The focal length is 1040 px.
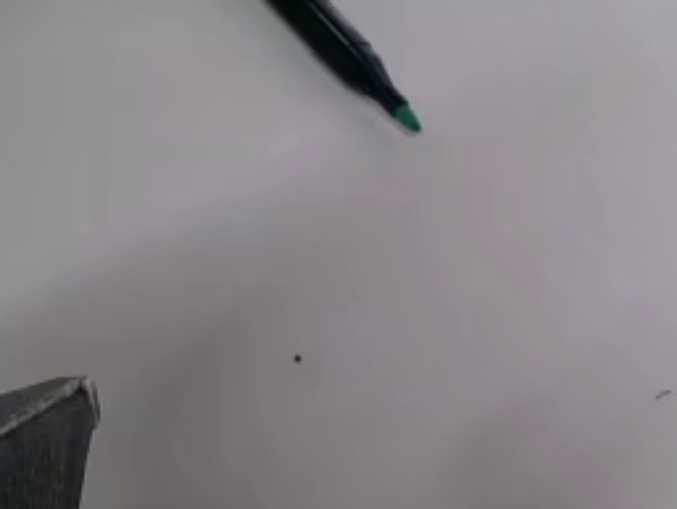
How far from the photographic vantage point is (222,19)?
0.848ft

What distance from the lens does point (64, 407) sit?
9.5 cm

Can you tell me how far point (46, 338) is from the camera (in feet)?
0.62

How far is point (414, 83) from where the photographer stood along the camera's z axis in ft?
0.86

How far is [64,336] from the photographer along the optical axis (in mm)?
192

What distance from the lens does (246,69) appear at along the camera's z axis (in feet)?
0.82

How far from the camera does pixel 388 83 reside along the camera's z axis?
251mm
